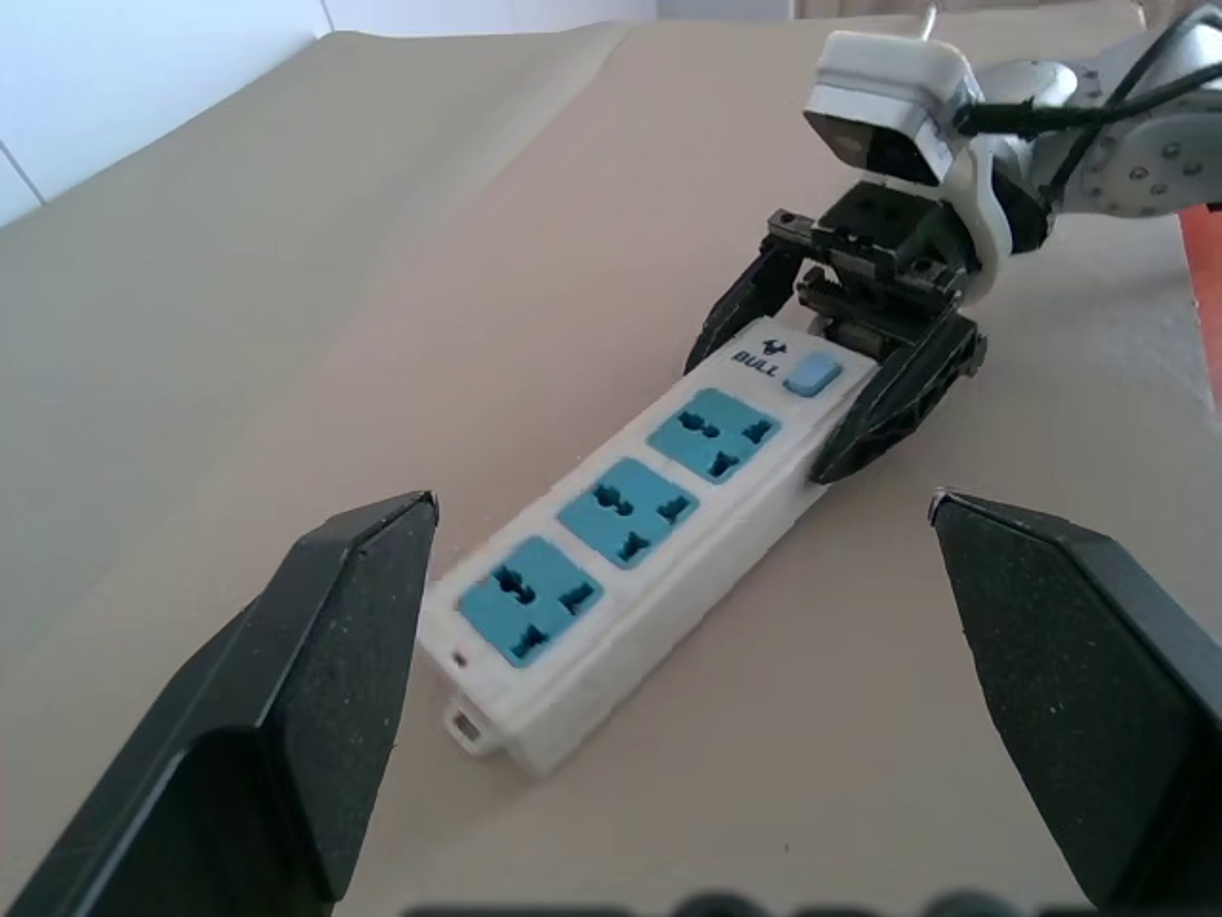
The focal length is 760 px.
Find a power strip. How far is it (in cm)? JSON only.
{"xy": [548, 621], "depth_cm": 21.7}
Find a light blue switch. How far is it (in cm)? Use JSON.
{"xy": [816, 367], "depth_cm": 26.6}
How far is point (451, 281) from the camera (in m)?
0.43
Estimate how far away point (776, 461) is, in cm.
24.7
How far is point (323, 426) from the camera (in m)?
0.35
